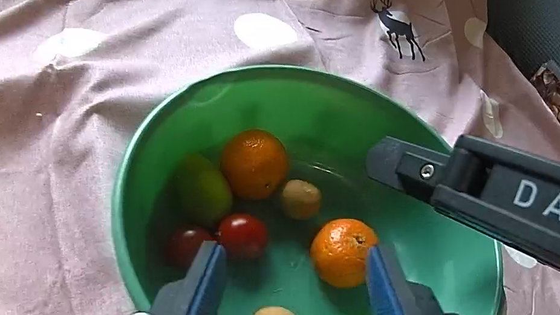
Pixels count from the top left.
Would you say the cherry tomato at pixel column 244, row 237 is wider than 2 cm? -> Yes
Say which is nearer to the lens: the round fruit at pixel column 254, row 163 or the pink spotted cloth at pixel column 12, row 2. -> The round fruit
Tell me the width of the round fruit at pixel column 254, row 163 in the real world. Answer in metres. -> 0.041 m
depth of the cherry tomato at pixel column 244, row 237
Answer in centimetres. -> 21.0 cm
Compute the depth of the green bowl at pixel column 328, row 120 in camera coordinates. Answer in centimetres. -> 26.3 cm
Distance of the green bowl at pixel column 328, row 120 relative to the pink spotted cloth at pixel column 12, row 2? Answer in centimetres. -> 35.5 cm
